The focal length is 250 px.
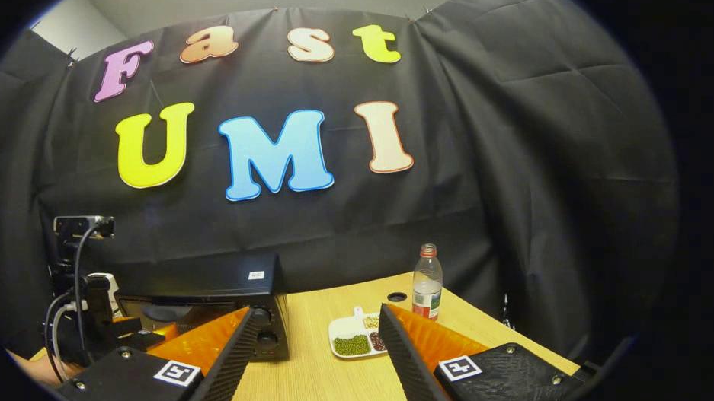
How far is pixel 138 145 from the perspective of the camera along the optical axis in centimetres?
54.3

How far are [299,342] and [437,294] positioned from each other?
29.5 centimetres

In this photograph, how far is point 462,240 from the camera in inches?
33.22

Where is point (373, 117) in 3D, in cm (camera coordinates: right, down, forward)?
(6.4, -31.2, 77.5)

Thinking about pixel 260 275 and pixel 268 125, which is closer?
pixel 260 275

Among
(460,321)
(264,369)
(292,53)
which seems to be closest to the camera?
(264,369)

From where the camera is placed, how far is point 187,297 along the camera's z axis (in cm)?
29.9

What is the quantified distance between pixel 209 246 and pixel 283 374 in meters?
0.484

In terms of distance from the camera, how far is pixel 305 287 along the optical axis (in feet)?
2.267

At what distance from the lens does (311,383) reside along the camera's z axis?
0.291 metres

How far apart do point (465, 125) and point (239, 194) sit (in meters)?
0.851

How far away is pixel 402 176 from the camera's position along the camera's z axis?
794 mm

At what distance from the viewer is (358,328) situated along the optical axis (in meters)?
0.453

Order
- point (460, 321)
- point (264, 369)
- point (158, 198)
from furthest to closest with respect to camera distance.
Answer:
point (158, 198), point (460, 321), point (264, 369)

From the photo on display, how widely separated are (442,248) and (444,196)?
20.4 cm

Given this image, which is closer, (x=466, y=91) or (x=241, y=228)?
(x=241, y=228)

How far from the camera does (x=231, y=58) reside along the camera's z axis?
0.639 m

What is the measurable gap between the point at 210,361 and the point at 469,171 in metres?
0.952

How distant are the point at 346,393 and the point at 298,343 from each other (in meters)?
0.178

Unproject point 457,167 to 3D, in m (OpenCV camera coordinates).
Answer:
(0.377, -0.137, 0.850)

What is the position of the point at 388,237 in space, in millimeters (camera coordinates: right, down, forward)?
(102, 130, 769)

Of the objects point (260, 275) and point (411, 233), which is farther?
point (411, 233)

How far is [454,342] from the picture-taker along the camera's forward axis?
9.1cm
